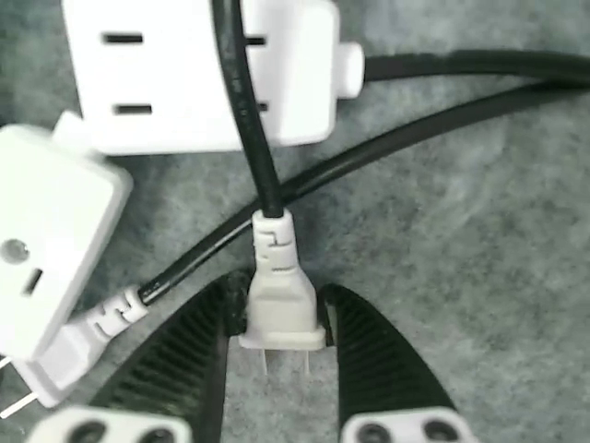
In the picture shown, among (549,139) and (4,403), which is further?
(4,403)

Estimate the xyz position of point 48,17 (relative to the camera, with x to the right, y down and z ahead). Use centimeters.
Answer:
(-6.1, -4.9, 9.9)

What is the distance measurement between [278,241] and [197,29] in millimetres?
47

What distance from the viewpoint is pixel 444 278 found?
0.13 metres

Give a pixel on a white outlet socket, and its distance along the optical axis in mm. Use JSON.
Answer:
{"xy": [199, 78], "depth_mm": 75}

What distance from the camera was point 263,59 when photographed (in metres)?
0.08

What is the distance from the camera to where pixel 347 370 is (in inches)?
3.52

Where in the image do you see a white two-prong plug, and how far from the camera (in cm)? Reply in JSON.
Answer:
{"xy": [279, 310], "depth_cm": 11.0}

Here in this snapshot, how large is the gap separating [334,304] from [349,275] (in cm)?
1.4

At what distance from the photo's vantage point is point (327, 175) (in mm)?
111

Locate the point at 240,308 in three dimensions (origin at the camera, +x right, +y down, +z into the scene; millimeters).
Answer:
(-17, 23, 110)

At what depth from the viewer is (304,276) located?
0.11 meters

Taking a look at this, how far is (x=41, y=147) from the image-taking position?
0.09 metres

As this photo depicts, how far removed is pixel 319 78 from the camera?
0.08m

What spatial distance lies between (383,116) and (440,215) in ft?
0.11

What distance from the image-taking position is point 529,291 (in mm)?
128

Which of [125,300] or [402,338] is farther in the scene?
[125,300]

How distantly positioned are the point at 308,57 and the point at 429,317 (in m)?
0.09
